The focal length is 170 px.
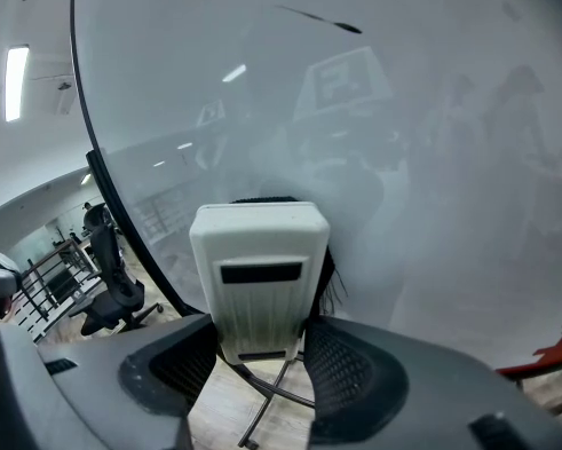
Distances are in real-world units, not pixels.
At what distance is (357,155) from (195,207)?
0.120m

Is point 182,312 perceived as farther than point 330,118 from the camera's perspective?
Yes

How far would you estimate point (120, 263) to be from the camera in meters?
0.999

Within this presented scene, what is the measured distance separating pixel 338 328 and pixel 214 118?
129 millimetres

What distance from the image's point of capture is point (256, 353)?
94mm

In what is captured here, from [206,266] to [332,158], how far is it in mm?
71

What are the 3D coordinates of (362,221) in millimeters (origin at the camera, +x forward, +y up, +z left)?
(84, 2, -41)

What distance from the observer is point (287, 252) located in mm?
68

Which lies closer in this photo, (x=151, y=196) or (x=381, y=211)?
(x=381, y=211)

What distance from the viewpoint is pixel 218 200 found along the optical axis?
0.116 metres

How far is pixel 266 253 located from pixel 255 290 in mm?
20

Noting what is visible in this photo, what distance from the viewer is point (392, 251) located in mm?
83

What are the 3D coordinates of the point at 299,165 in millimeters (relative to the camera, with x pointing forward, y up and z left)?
(82, 29, -9)

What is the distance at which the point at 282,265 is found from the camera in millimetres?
70

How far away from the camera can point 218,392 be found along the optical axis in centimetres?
70.2

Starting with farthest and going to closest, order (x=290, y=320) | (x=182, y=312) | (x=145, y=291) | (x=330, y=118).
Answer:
1. (x=145, y=291)
2. (x=182, y=312)
3. (x=290, y=320)
4. (x=330, y=118)

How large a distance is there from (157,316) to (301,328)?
192.8 centimetres

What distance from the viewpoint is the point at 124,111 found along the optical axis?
108 mm

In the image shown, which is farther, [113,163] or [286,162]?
[113,163]

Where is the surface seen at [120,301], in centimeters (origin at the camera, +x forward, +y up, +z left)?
(84.2, -54.2, 112.2)

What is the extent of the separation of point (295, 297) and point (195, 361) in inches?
2.37

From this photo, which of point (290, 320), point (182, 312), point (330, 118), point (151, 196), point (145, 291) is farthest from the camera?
point (145, 291)

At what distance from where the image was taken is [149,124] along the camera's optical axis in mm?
105
